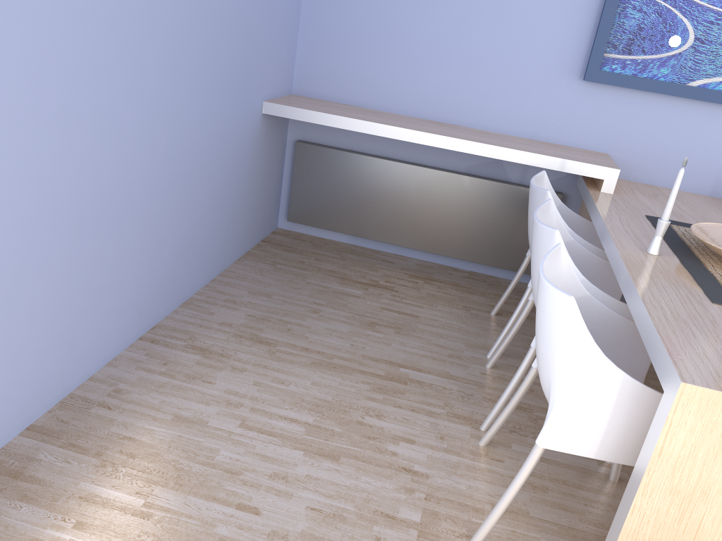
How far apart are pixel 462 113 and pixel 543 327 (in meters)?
2.13

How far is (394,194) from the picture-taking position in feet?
12.1

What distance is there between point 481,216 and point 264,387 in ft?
5.93

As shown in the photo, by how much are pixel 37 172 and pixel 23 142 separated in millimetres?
101

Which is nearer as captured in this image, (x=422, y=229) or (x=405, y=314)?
(x=405, y=314)

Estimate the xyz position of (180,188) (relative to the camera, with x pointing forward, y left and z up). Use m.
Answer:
(2.60, 0.75, 0.34)

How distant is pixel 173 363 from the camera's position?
241 centimetres

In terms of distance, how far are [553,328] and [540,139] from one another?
2.13m

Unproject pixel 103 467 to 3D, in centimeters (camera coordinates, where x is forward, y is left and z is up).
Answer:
(184, 76, -58)

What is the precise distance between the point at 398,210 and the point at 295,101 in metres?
0.86

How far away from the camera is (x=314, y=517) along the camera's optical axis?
179 centimetres

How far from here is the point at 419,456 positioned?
6.92ft

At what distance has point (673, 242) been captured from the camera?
237 cm

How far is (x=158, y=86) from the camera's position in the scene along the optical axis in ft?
7.38

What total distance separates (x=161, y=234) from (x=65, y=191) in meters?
0.66

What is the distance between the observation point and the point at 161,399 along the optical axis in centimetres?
219

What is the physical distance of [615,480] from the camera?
2.14 m

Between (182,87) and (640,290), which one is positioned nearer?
(640,290)

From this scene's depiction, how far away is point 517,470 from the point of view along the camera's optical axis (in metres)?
2.12

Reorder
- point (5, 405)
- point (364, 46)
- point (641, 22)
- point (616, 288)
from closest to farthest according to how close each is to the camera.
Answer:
1. point (5, 405)
2. point (616, 288)
3. point (641, 22)
4. point (364, 46)

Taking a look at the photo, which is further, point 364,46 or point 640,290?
point 364,46

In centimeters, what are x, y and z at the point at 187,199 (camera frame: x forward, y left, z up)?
(268, 74, 30)

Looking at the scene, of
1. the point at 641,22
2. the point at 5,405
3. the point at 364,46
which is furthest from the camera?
the point at 364,46
